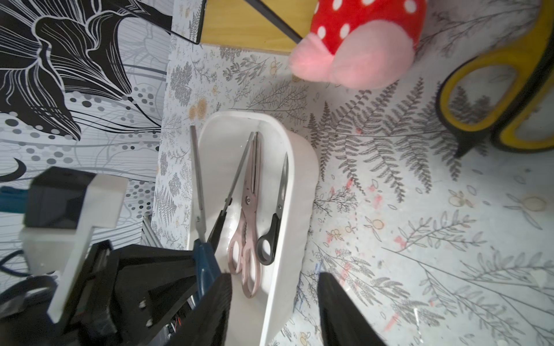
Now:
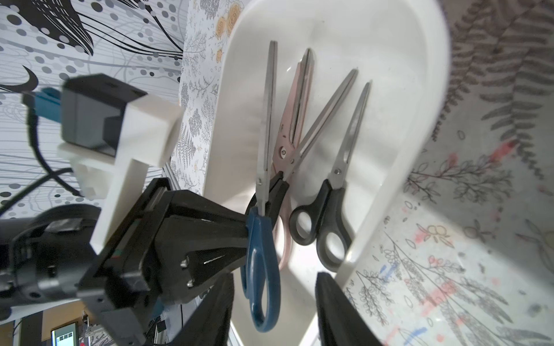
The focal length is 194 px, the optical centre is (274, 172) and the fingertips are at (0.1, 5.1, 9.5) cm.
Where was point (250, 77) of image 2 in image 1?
[217, 152]
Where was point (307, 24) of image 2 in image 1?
[254, 121]
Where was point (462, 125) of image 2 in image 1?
[332, 172]
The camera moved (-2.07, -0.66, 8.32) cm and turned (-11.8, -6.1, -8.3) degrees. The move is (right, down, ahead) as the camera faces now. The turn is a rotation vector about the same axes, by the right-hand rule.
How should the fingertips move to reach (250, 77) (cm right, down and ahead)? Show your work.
Same point in image 1: (217, 152)
Lens distortion: small, but non-square pixels can throw off triangulation
Estimated depth ≈ 18.7 cm
Right of the camera ≈ -2.3 cm
Down from the camera ≈ -8.6 cm
From the fingertips = (right, down, depth) - fingertips = (-2.3, -8.6, 18.7) - (0.1, 5.1, 9.5) = (-2.4, -13.7, 9.2) cm
Would the fingertips close on that exact spot? no
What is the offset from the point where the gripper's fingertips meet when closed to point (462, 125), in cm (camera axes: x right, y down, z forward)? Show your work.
Same point in image 1: (332, 172)
Lens distortion: small
With the camera's turn undone = (332, 172) rotated by (11.8, 6.1, 8.3) degrees = (359, 141)
Parallax in x = 359 - 462 = -103 px
Pixels from centre = 359 - 274 = 85 px
Depth = (focal length · move right - pixels from centre · move ahead) / parallax = (194 · (-2.07) - 85 · 8.32) / (-103) = (-401.58 - 707.2) / (-103) = -1108.78 / (-103) = 10.8 cm
Right of the camera = (x - centre x) · depth / focal length = (462 - 274) · 10.8 / 194 = 10.5 cm
Down from the camera = (y - centre y) · depth / focal length = (125 - 172) · 10.8 / 194 = -2.6 cm
From the fingertips = (right, down, depth) - fingertips = (10.5, -2.6, 10.8) - (0.1, 5.1, 9.5) = (10.4, -7.7, 1.3) cm
Would the fingertips close on that exact spot? no
